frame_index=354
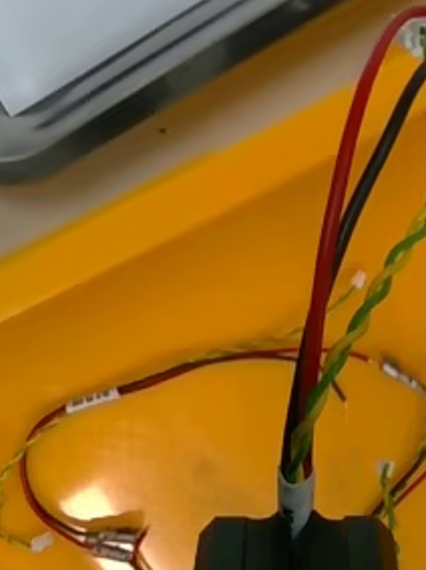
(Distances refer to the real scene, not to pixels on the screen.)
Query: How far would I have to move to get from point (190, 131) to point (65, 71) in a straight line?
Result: Taking depth into account, point (190, 131) and point (65, 71) are 4.9cm apart.
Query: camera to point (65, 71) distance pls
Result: The range from the camera to point (65, 71) is 28.0cm.
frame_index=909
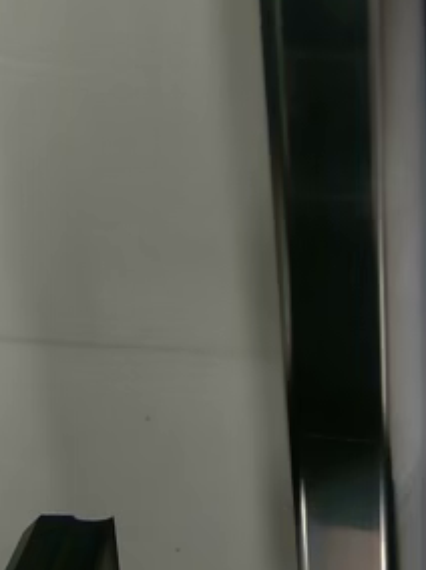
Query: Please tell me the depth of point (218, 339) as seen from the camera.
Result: Measured from the camera, point (218, 339) is 12.4cm away.
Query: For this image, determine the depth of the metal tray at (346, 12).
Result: Along the camera's viewing axis, the metal tray at (346, 12) is 6.9cm out.
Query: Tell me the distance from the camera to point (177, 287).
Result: The camera is separated from point (177, 287) by 12.1cm.
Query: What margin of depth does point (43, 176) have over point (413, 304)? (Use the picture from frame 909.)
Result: The front-to-back separation from point (413, 304) back to point (43, 176) is 3.0cm.
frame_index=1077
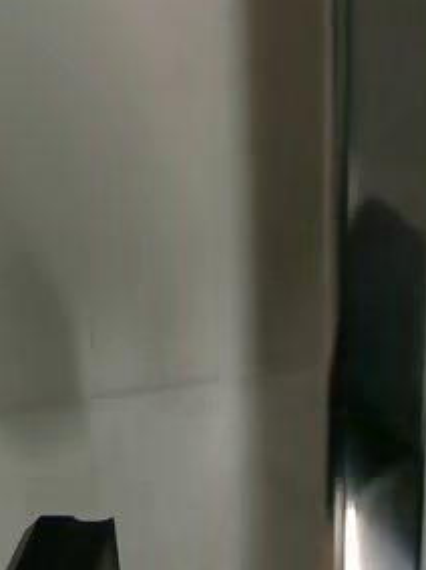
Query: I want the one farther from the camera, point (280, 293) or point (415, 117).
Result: Seen from the camera, of point (280, 293) and point (415, 117) the further one is point (280, 293).
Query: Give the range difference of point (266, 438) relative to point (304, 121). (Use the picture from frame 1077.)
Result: The camera's distance to point (266, 438) is greater than its distance to point (304, 121) by 2.3cm.
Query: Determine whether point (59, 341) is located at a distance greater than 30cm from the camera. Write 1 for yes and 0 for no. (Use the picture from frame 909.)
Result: 0
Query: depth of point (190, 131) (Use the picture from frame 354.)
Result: The distance from the camera to point (190, 131) is 28.6cm.
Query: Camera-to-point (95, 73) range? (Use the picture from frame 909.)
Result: Along the camera's viewing axis, point (95, 73) is 10.8cm out.
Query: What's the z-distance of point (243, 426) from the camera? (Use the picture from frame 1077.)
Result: Judging by eye, point (243, 426) is 12.8cm from the camera.
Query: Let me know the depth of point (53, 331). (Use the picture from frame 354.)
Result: The distance between the camera and point (53, 331) comes out to 32.6cm.
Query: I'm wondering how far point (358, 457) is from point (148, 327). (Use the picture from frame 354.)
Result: As the crow flies, point (148, 327) to point (358, 457) is 10.1cm.
